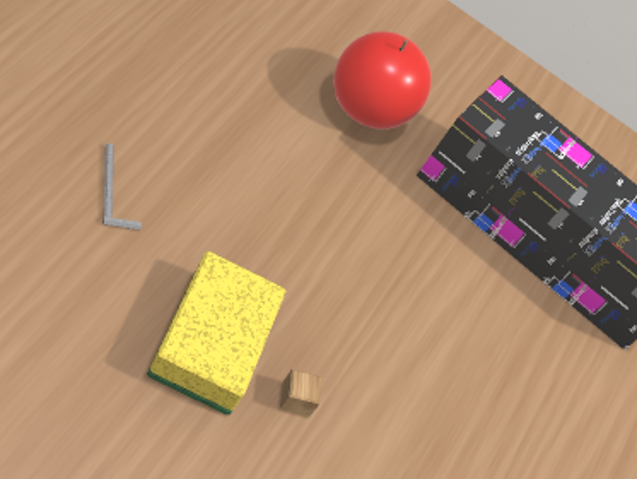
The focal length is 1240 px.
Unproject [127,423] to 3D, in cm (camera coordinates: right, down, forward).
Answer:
(-11.4, 11.0, 73.2)

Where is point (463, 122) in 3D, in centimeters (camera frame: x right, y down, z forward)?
(10.1, -8.2, 88.3)

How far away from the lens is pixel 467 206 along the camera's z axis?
923mm

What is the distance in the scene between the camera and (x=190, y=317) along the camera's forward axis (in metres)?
0.756

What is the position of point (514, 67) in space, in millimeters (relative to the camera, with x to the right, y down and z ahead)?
(162, -142, 1049)

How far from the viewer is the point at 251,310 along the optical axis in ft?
2.545

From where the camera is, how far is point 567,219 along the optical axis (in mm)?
878

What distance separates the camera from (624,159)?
40.67 inches

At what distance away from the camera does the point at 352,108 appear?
0.914m

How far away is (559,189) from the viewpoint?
87.8 cm

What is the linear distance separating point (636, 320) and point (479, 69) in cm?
25.7

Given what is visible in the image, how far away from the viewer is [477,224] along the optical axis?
928 mm

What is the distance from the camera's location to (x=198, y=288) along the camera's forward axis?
0.770 meters
